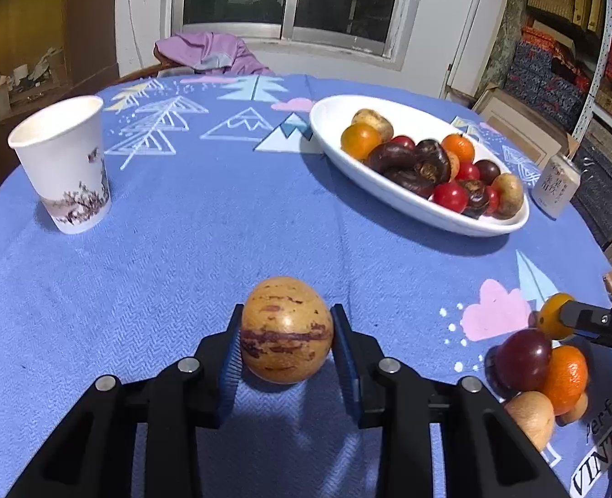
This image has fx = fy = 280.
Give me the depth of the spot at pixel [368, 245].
That's 19.5 cm.
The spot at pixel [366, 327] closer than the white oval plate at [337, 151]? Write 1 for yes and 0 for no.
1
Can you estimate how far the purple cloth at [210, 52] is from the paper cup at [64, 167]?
Looks like 93.5 cm.
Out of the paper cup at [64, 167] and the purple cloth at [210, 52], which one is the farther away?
The purple cloth lies farther out.
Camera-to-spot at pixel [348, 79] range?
119.2 cm from the camera.
